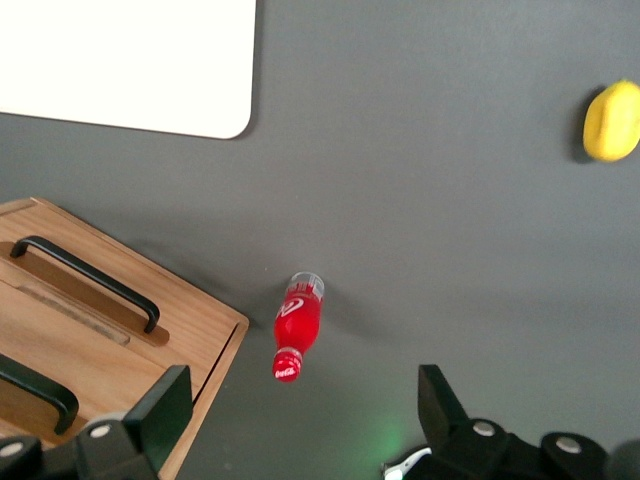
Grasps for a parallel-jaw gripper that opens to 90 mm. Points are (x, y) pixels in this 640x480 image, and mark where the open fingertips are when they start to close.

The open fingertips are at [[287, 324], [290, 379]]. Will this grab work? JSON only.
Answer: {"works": true}

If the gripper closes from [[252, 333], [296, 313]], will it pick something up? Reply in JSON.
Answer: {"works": false, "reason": "misses"}

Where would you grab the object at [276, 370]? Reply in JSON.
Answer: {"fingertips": [[266, 347], [312, 357]]}

